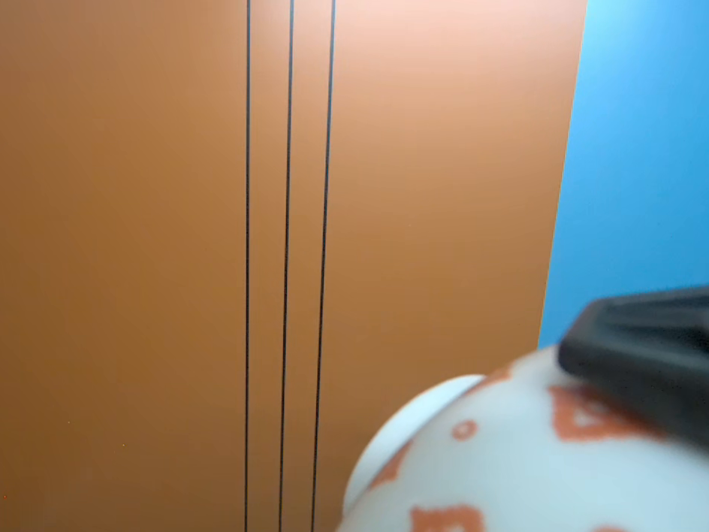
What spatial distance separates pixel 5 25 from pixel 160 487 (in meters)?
0.446

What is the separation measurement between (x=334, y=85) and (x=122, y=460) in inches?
16.54

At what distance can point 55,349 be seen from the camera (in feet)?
1.644

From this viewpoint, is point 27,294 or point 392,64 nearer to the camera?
point 392,64

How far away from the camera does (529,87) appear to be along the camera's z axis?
0.451 m

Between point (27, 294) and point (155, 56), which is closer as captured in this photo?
point (155, 56)

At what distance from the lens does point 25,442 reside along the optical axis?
51.8 cm

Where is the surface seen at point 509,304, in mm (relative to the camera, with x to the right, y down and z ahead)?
(140, 36, 476)

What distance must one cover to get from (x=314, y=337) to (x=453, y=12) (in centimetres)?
28.8

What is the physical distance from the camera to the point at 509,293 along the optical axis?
474mm

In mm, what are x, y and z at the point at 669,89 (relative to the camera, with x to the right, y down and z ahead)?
(252, -130, 447)

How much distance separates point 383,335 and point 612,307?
426mm

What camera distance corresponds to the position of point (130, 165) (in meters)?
0.472

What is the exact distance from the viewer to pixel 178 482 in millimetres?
516

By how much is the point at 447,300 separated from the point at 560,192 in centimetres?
12.9

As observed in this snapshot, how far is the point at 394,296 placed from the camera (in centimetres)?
47.9

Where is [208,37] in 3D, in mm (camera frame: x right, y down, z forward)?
(-130, -184, 454)

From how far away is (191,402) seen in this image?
0.503 metres

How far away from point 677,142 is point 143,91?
1.514 feet

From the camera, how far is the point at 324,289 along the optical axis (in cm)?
48.1
